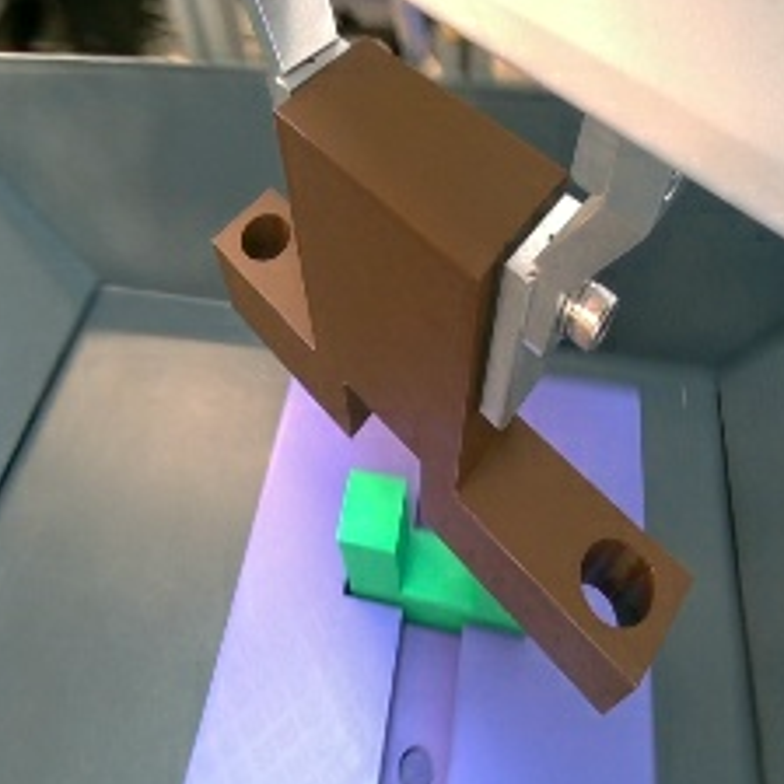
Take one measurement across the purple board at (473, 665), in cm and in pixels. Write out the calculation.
Actual size ≈ 22.5 cm
Edge pixels: (237, 602), (649, 712)
Size in pixels = √((649 − 237)² + (712 − 602)²) = 426 px
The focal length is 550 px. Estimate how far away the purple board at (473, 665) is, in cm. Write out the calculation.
Depth = focal length × actual size / size in pixels = 550 × 22.5 / 426 = 29.0 cm
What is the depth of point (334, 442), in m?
0.354
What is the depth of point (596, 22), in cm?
6.6
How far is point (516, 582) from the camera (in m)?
0.160
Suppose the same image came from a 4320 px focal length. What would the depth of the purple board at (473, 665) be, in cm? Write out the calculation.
Depth = focal length × actual size / size in pixels = 4320 × 22.5 / 426 = 228.2 cm
